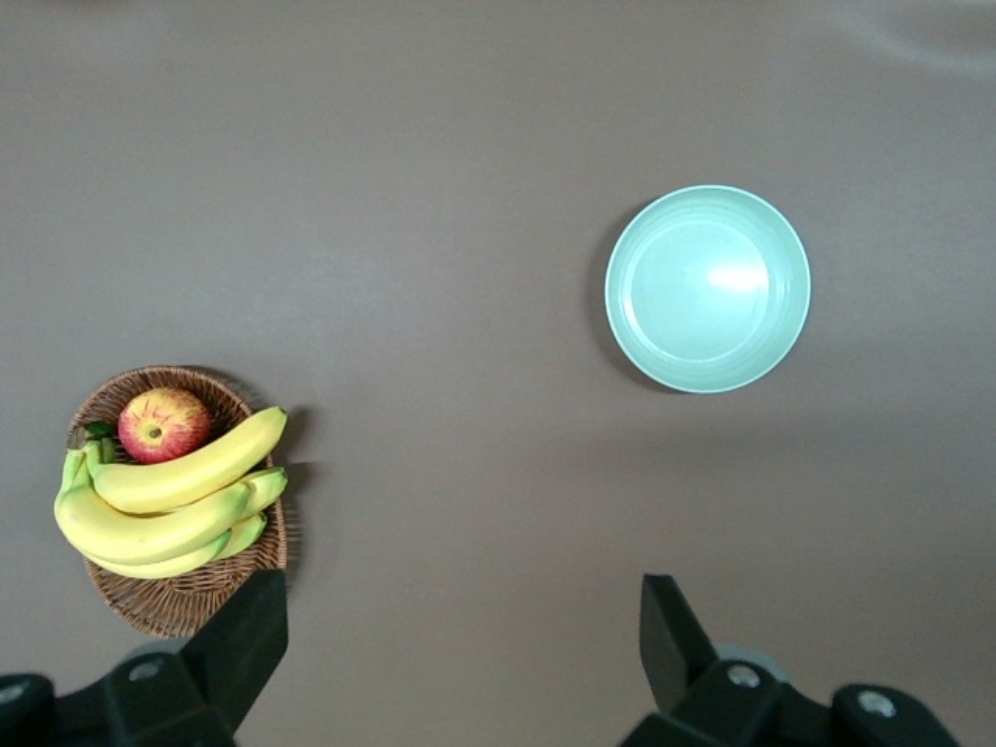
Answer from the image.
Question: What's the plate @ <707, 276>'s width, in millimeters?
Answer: The true width of the plate @ <707, 276> is 196 mm.

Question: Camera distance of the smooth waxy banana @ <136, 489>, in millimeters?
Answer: The smooth waxy banana @ <136, 489> has a depth from the camera of 524 mm.

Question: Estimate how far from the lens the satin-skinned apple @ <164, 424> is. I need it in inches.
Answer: In camera coordinates, the satin-skinned apple @ <164, 424> has a depth of 21.3 in.

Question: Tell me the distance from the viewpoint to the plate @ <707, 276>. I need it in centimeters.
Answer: The plate @ <707, 276> appears at a camera distance of 59.6 cm.

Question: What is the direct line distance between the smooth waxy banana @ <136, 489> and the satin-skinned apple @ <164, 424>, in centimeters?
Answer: From the smooth waxy banana @ <136, 489> to the satin-skinned apple @ <164, 424> it is 6.1 cm.

